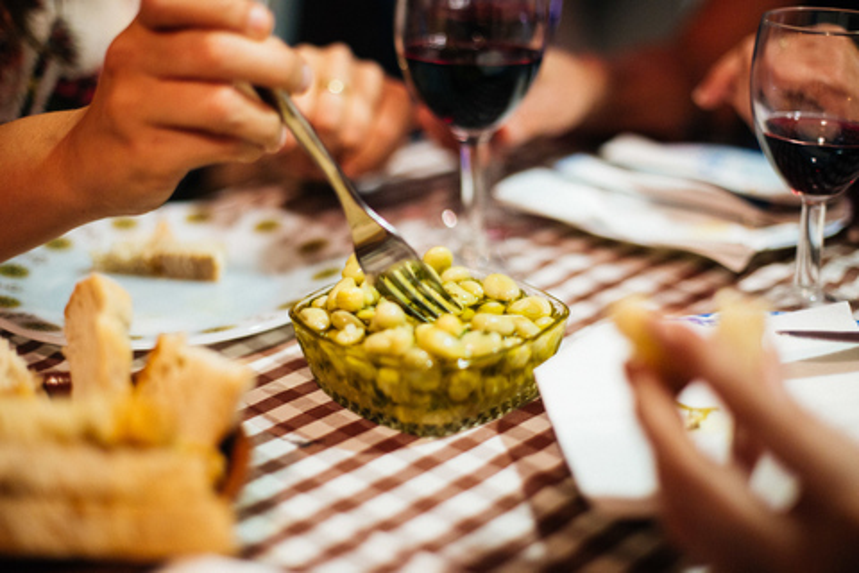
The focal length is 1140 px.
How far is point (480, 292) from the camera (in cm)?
54.7
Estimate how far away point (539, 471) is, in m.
0.490
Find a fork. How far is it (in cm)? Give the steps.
Location: (371, 230)
Edges: (260, 86), (435, 317)
Apparent span = sqrt((435 - 260)^2 + (317 - 86)^2) = 290 px
True span ≈ 13.6 cm
Depth = focal length * true span / apparent span = 1140 * 13.6 / 290 = 53.5 cm
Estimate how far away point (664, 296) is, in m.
0.667
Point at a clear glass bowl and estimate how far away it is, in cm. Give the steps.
Location: (433, 384)
Edges: (315, 376), (555, 351)
Apparent span = sqrt((555 - 315)^2 + (376 - 351)^2) = 241 px
True span ≈ 10.6 cm
Depth = focal length * true span / apparent span = 1140 * 10.6 / 241 = 50.1 cm
